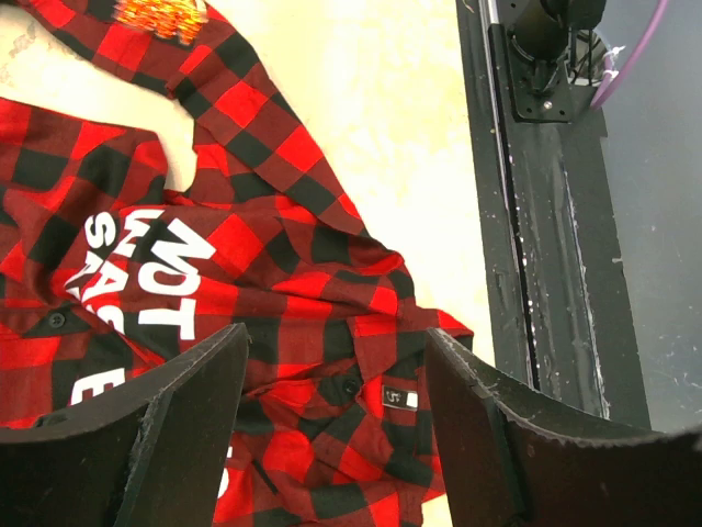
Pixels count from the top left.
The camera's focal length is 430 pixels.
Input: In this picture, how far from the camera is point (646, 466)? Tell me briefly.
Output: 1.7 inches from the camera.
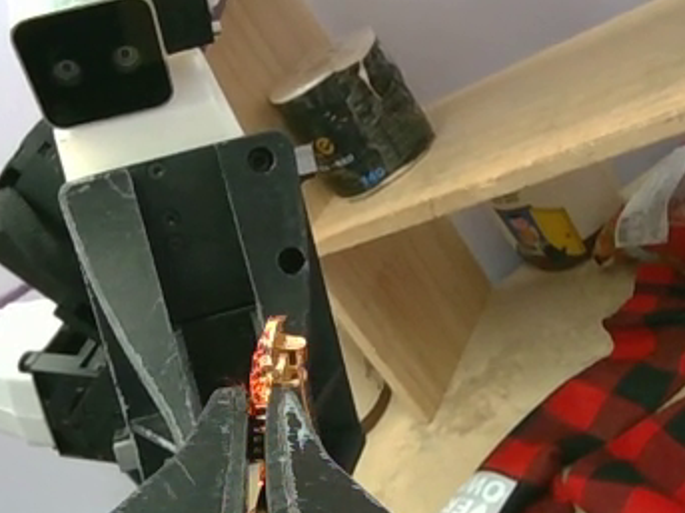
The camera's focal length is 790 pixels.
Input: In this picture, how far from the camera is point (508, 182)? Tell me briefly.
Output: 20.9 inches from the camera.
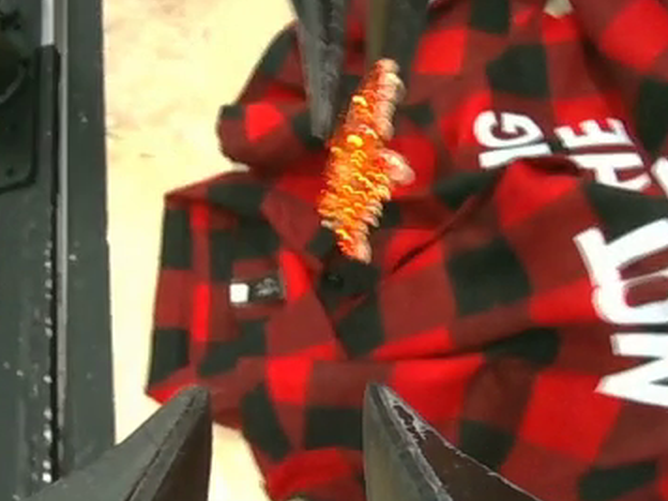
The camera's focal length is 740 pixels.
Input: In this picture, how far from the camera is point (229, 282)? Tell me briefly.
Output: 17.2 inches from the camera.
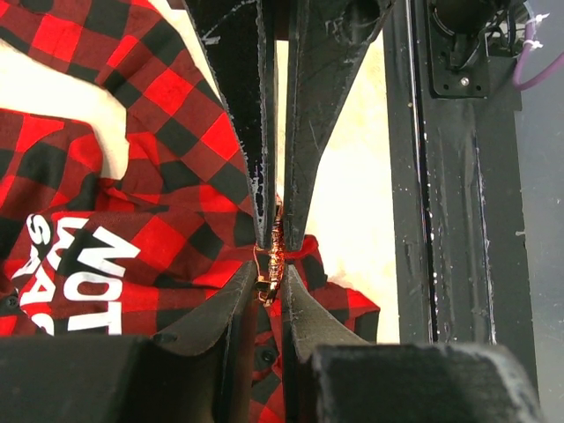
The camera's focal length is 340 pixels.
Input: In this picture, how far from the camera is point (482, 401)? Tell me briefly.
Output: 1.2 inches from the camera.
